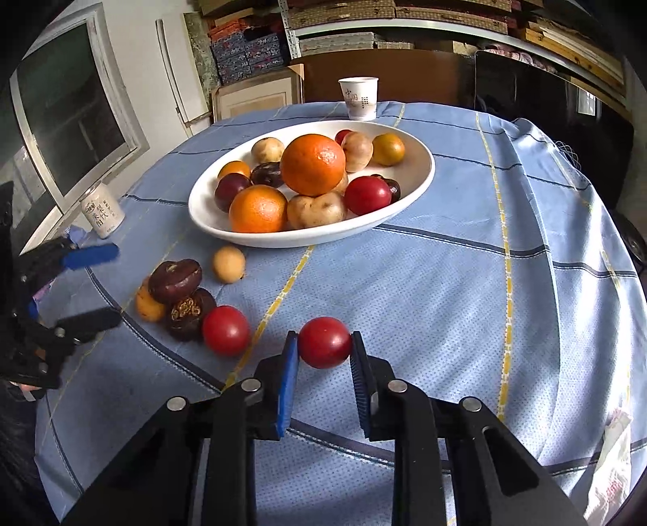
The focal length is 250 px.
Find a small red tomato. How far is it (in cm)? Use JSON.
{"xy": [324, 344], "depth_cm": 11.2}
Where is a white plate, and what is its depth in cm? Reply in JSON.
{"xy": [414, 172], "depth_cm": 22.1}
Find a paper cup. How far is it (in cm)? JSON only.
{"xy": [360, 90], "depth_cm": 34.9}
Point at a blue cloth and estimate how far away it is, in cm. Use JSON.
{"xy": [508, 260], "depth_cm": 16.1}
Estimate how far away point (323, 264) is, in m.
0.189
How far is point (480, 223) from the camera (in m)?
0.192
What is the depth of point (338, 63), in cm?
91.3
